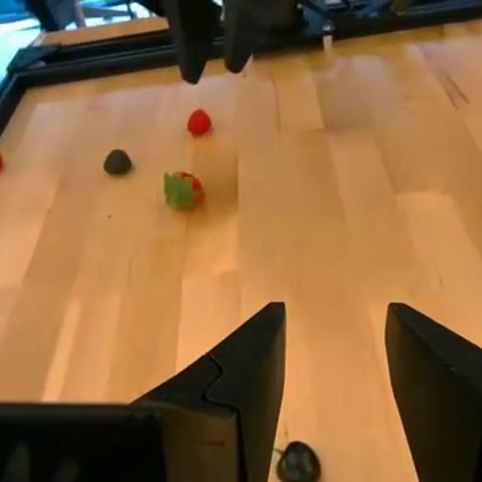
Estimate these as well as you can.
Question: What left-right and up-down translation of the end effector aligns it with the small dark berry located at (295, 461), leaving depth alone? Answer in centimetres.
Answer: 1.2 cm to the left and 15.3 cm down

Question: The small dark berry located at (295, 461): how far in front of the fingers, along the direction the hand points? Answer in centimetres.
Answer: 10.0 cm

